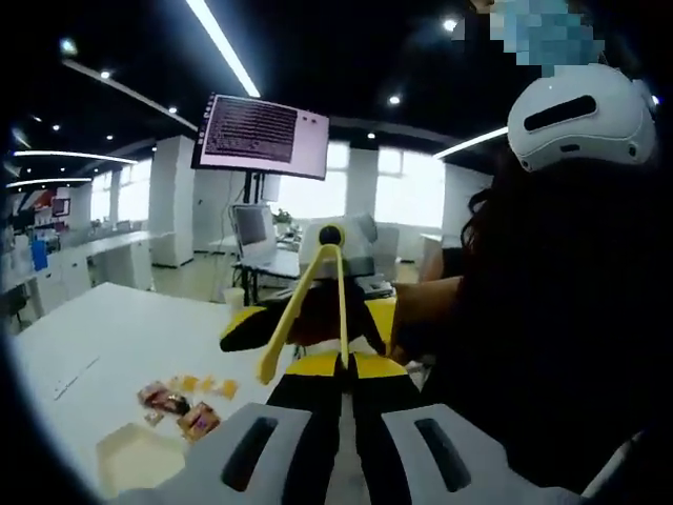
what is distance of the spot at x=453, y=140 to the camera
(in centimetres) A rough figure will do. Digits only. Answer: 338
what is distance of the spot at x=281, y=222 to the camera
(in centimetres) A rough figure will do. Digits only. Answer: 327
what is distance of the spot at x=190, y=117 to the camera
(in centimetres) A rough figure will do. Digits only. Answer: 253
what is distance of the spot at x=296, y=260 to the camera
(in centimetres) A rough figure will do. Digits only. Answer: 98
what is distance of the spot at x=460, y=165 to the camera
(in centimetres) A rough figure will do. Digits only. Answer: 440
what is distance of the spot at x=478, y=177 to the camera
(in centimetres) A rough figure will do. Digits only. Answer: 449
